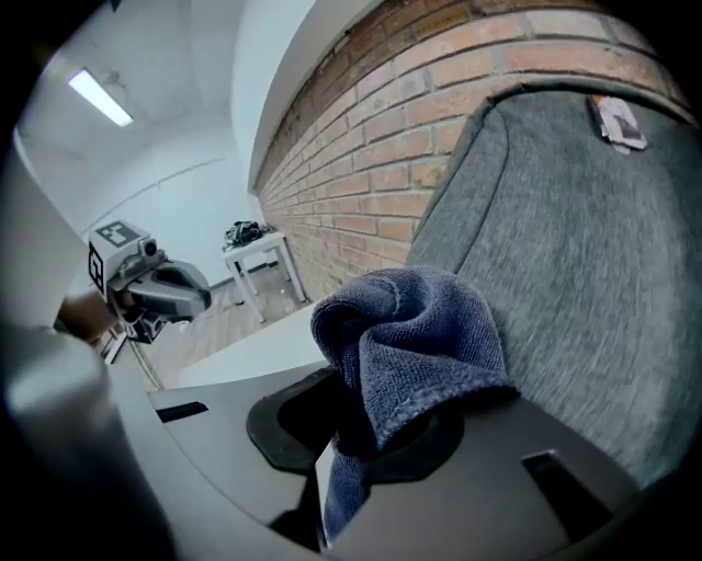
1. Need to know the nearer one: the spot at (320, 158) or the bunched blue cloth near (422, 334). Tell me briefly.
The bunched blue cloth near (422, 334) is closest.
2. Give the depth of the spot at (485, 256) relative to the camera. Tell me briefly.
I'd estimate 7 cm.
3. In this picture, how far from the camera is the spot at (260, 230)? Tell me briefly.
I'd estimate 165 cm.
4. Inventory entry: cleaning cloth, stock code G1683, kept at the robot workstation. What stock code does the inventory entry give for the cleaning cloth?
The stock code for the cleaning cloth is G1683.
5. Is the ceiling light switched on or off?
Switched on
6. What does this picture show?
A wide-angle view from a gripper holding a crumpled blue cloth beside a grey fabric-covered object and a brick wall, with another robotic device and a small white table in the background.
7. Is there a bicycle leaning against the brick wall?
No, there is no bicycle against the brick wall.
